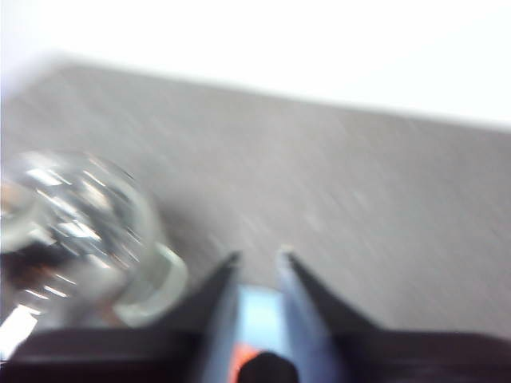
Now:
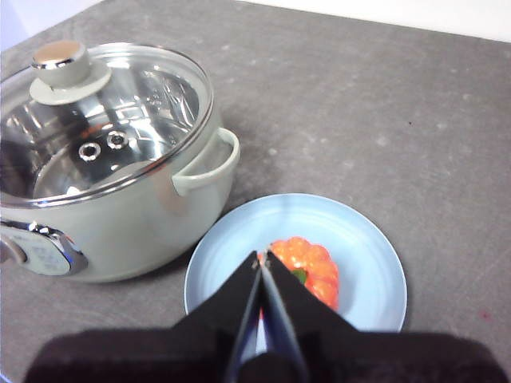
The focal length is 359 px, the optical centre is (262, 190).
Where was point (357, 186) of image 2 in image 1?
hidden
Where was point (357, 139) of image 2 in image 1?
[296, 224]
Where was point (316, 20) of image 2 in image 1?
[250, 99]
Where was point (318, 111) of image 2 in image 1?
[259, 196]
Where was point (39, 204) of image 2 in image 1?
out of view
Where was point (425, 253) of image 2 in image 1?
hidden
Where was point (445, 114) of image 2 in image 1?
[370, 193]
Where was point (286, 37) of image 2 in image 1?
[223, 118]
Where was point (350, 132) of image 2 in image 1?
[290, 217]
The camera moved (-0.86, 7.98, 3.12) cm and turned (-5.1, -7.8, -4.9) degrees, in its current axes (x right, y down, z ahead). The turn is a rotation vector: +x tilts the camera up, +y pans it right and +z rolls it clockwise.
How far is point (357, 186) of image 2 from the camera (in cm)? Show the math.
Match in image 1: hidden, so can't triangulate
Depth ≈ 43.2 cm
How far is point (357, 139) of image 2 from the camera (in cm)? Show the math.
Match in image 1: (296, 224)
Lens distortion: small
With the camera's turn undone = (296, 224) rotated by (5.1, 7.8, 4.9) degrees = (344, 197)
Shift in y = 197 - 139 = 58 px
Pixels from centre = 197 - 190 = 7 px
Depth = (focal length * move down - pixels from centre * move ahead) / shift = (359 * 7.98 - 7 * 3.12) / 58 = (2864.82 - 21.84) / 58 = 2842.98 / 58 = 49.0 cm
